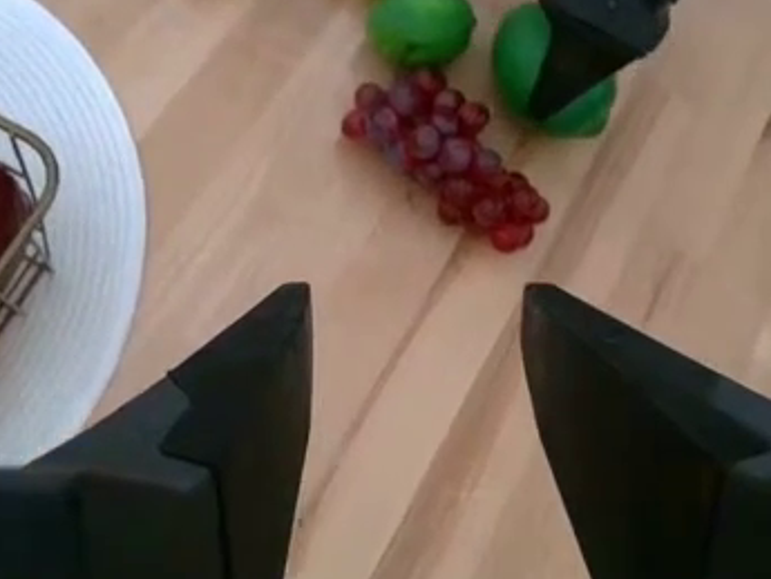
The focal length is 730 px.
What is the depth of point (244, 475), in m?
0.067
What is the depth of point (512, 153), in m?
0.453
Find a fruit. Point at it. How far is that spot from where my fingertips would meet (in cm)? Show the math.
Where the fingertips would meet: pixel (414, 321), depth ≈ 11.0 cm
Fruit: pixel (419, 19), depth ≈ 42.5 cm
Ahead = object depth − fingertip depth = 42.5 − 11.0 = 31.5 cm
Right of the fingertips ≈ 3.2 cm
Down from the fingertips ≈ -12.2 cm
Straight-line distance = √(ahead² + right² + down²) = √(31.5² + 3.2² + (-12.2)²) = 33.9 cm
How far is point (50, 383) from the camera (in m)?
0.363
